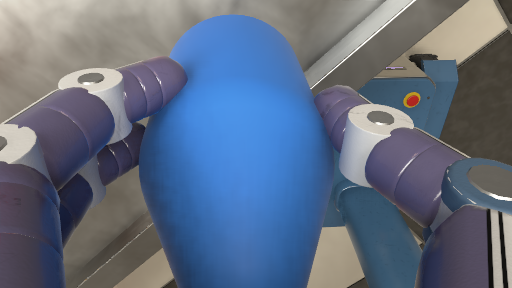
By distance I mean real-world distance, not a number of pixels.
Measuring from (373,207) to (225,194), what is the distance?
3.489 ft

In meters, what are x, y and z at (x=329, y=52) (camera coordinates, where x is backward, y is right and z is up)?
(-0.299, 0.059, 0.074)

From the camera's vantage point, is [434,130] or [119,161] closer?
[119,161]

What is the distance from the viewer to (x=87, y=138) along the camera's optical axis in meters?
0.09

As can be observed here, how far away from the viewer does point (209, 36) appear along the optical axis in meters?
0.14

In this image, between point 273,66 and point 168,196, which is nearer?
point 168,196

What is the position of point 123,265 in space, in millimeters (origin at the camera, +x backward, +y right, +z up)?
(-384, -137, -126)

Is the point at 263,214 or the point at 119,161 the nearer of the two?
the point at 263,214

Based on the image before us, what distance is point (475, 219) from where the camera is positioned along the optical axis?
0.07 m

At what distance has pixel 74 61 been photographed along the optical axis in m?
0.29

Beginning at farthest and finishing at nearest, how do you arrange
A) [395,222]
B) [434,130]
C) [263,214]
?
[434,130], [395,222], [263,214]

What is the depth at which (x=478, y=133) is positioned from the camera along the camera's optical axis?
1.46m

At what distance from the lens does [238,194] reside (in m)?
0.09

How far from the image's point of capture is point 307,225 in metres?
0.09

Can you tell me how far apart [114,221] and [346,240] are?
1.53 m

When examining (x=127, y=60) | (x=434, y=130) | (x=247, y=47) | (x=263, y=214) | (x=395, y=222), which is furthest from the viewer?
(x=434, y=130)

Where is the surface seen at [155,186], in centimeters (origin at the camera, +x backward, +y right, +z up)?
(-10.2, -2.8, -1.2)

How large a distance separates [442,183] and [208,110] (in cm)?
6.1

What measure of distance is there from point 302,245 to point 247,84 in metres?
0.05

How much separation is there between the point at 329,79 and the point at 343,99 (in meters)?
0.17

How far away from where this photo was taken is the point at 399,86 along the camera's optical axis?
1017 millimetres

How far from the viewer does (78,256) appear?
0.41m
